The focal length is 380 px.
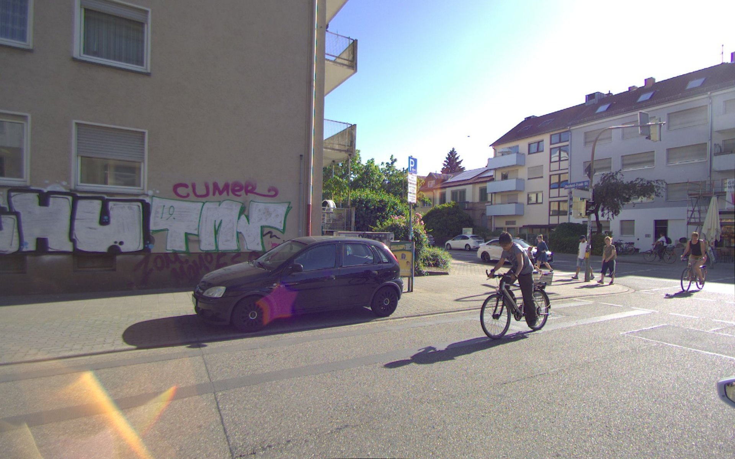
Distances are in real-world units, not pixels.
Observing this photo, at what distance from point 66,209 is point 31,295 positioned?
182cm

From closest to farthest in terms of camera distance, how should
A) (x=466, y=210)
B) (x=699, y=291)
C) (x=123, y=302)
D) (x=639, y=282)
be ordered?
(x=123, y=302), (x=699, y=291), (x=639, y=282), (x=466, y=210)

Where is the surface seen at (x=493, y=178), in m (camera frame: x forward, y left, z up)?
(45.02, -14.72, 6.17)

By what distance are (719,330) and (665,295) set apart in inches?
166

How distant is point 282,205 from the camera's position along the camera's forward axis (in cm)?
1056

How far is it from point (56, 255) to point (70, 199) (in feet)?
3.93

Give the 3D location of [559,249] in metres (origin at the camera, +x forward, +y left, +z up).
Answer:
(31.17, -15.66, -1.39)

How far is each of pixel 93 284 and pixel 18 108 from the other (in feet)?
12.4

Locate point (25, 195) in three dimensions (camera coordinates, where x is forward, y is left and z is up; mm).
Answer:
(7801, 7148, 737)

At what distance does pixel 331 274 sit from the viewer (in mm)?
6460

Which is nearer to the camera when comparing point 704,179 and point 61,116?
point 61,116

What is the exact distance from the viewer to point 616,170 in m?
34.4

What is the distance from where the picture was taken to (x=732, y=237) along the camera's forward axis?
2767 centimetres

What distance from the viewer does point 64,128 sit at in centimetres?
813

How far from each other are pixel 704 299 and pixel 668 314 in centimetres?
316

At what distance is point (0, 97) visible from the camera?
7.59m

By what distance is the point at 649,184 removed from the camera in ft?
105

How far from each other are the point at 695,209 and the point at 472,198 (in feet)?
77.9

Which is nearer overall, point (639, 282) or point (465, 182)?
point (639, 282)

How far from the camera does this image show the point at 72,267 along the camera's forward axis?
833 centimetres

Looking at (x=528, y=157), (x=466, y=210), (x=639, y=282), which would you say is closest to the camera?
(x=639, y=282)

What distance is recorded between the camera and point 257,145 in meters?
10.1

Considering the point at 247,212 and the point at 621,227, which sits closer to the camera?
the point at 247,212
